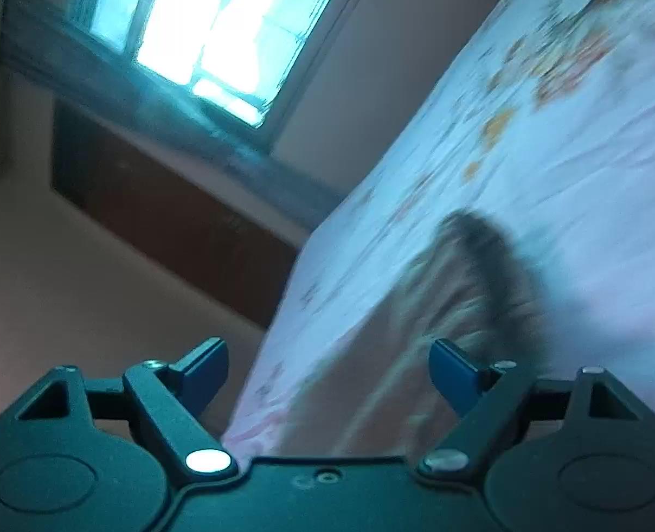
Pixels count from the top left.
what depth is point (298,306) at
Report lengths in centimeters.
Point (298,306) is at a depth of 105.7 cm.

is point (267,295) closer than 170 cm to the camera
No.

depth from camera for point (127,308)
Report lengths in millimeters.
The estimated depth of point (127,308) from the camera is 2417 mm.

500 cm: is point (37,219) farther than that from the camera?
No.

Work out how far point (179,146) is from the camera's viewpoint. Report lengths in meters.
Relative to the camera, point (179,146) sits at a depth of 1.779 m.

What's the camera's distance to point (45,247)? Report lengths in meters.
From the lens, point (45,247) is about 2.286 m away.

